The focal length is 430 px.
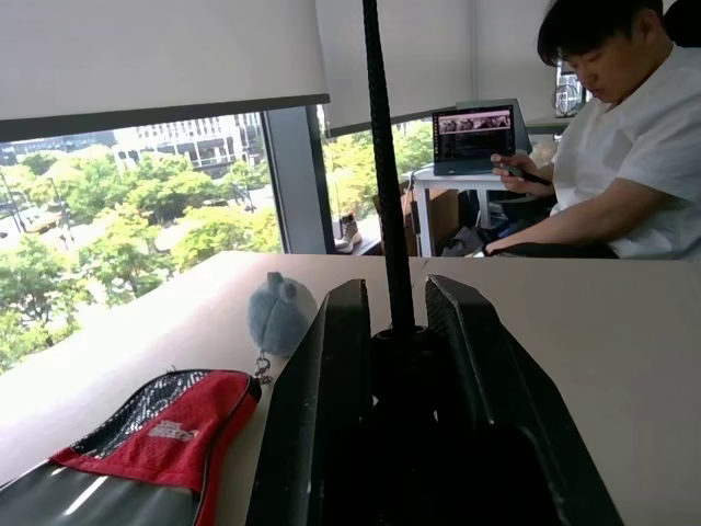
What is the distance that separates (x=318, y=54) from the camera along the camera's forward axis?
3.031ft

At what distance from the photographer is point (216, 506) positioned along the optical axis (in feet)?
0.900

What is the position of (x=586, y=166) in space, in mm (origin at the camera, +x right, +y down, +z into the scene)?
(487, -207, 887)

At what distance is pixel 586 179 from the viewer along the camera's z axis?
88.8 cm

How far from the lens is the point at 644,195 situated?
77.3 centimetres

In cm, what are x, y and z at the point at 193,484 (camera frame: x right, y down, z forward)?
(-9.9, 13.8, 26.7)

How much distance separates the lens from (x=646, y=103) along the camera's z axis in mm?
795

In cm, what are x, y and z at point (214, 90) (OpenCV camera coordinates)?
(-23.8, -30.3, 73.9)

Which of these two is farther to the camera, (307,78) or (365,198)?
(365,198)

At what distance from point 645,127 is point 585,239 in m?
0.233

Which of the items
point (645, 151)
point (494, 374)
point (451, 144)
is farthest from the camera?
point (451, 144)

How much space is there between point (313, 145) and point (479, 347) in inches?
45.78

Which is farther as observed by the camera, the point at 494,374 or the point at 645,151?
the point at 645,151

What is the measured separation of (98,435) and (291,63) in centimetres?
77.9

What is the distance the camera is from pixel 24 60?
0.501m

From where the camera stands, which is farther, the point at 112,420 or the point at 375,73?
the point at 112,420

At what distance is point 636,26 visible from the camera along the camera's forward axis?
2.591 feet

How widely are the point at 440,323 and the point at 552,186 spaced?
991mm

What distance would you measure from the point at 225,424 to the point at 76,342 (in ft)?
0.951

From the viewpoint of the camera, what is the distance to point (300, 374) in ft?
0.220

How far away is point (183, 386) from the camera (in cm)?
35.2

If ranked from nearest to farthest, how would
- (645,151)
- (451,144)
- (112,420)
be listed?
(112,420), (645,151), (451,144)

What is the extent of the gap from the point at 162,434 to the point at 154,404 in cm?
3.9
